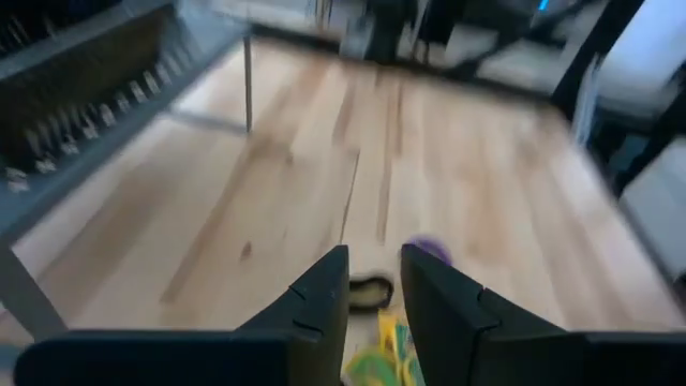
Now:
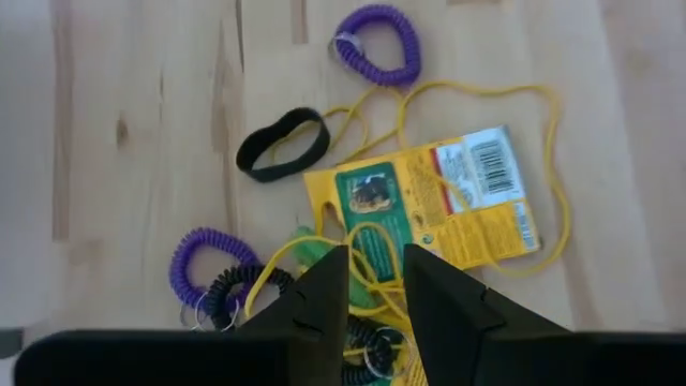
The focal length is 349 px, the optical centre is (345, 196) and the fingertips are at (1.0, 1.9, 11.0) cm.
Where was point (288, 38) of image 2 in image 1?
[373, 232]
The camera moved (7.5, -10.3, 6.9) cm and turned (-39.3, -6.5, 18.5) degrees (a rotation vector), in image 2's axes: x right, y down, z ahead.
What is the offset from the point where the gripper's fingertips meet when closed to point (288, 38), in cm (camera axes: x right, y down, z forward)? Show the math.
Match in image 1: (373, 232)
Lens distortion: small
With the camera's turn undone = (373, 232) rotated by (39.3, 6.5, -18.5) degrees = (391, -54)
Disparity in x = 391 - 288 = 103 px
Pixels from centre = 391 - 345 = 46 px
Depth = (focal length · move right - pixels from centre · move ahead) / disparity = (349 · 7.5 - 46 · 6.9) / 103 = (2617.5 - 317.4) / 103 = 2300.1 / 103 = 22.3 cm
Right of the camera = (x - centre x) · depth / focal length = (288 - 345) · 22.3 / 349 = -3.6 cm
Down from the camera = (y - centre y) · depth / focal length = (38 - 196) · 22.3 / 349 = -10.1 cm
From the fingertips = (right, down, depth) - fingertips = (-3.6, -10.1, 22.3) - (1.0, 1.9, 11.0) = (-4.6, -12.0, 11.3) cm
Between the fingers? no
